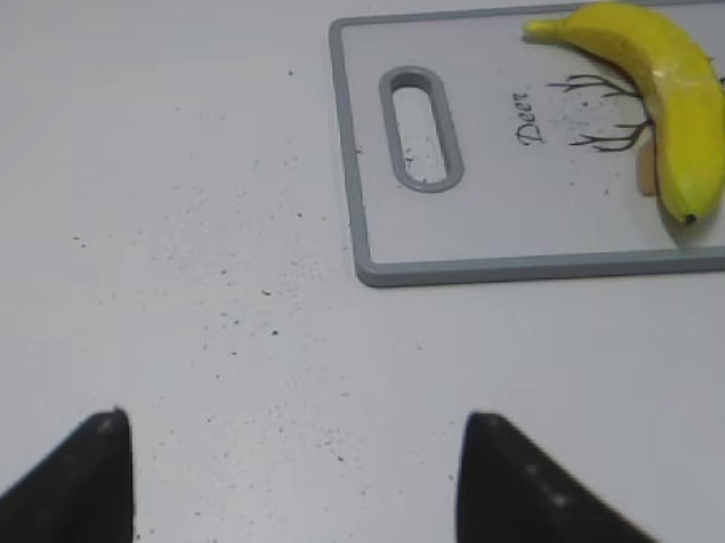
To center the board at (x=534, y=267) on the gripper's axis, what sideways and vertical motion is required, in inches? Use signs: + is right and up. [4.9, -2.8]
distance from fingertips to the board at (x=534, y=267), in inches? 12.2
